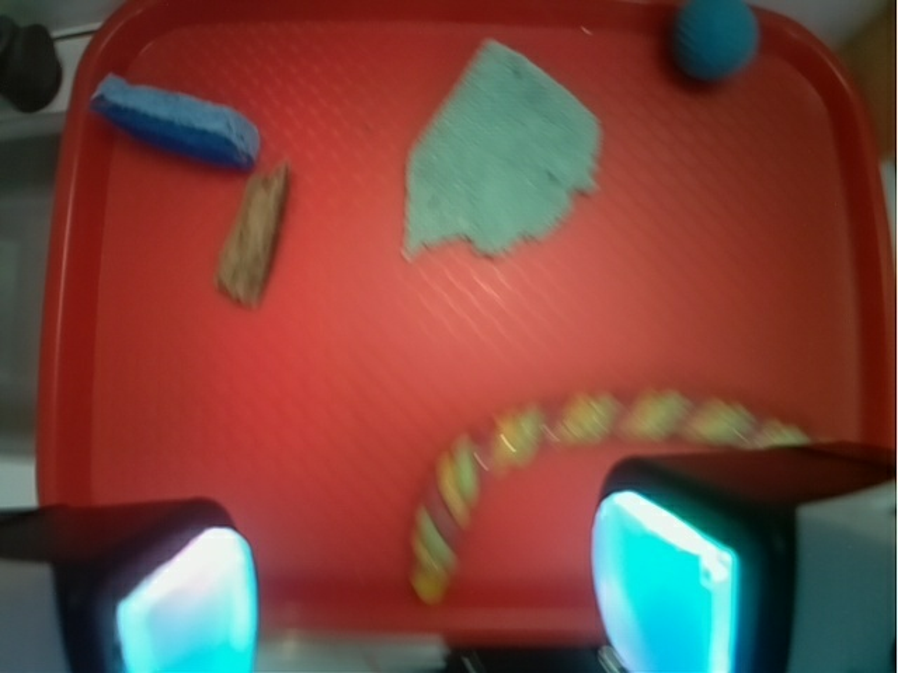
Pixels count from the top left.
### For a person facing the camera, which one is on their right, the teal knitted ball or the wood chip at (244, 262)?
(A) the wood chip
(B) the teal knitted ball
A

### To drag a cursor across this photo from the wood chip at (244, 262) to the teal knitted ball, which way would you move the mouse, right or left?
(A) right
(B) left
A

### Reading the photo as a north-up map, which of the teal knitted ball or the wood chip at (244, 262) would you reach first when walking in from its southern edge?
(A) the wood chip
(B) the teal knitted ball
A

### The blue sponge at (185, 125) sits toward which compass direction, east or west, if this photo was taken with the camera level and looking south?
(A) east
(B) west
A

